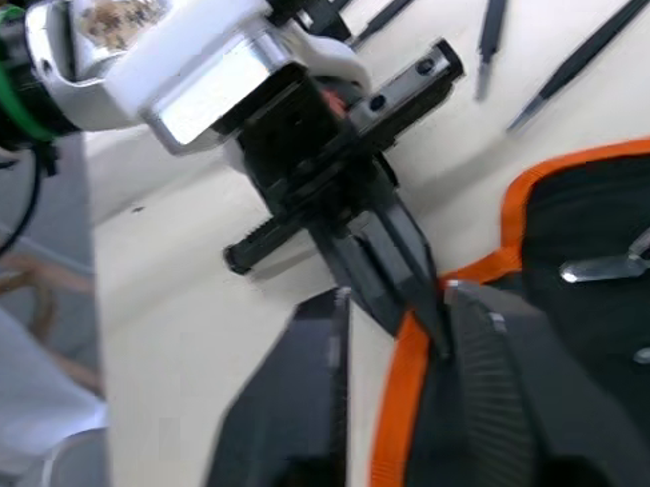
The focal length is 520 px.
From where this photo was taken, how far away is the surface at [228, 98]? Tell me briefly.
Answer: The estimated depth of the surface at [228, 98] from the camera is 137 mm.
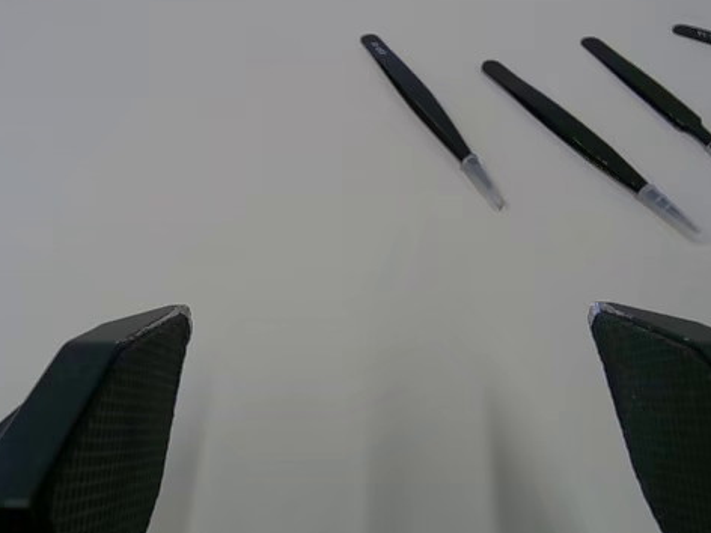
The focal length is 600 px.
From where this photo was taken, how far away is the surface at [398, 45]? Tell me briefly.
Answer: The estimated depth of the surface at [398, 45] from the camera is 286 mm.
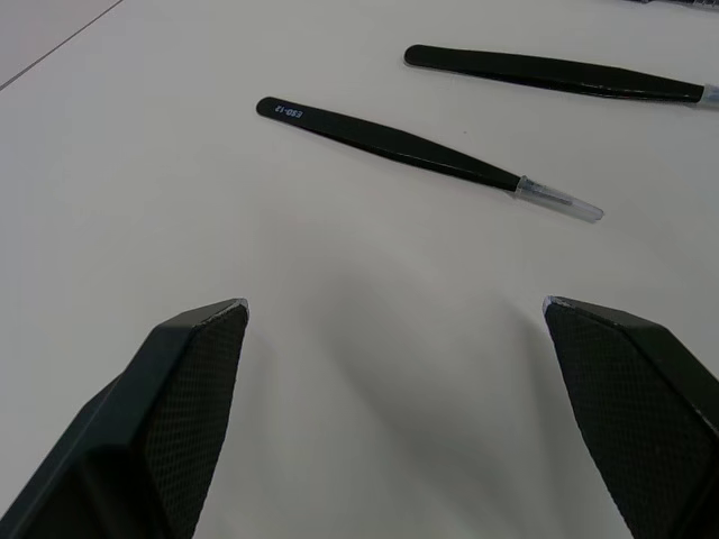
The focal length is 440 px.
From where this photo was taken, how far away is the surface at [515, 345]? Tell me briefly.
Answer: The estimated depth of the surface at [515, 345] from the camera is 115 mm.
